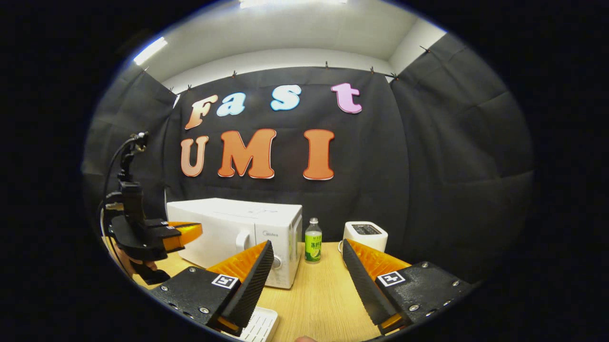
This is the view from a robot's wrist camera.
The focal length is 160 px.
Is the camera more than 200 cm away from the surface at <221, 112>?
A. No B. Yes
A
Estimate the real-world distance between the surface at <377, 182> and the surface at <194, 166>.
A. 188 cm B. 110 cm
B
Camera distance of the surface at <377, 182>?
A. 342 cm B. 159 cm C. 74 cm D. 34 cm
C
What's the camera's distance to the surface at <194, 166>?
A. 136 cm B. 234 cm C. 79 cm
C
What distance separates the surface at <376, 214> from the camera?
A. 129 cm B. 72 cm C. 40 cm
B
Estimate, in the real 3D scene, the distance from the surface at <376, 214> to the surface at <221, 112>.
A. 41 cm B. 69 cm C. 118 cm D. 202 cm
C
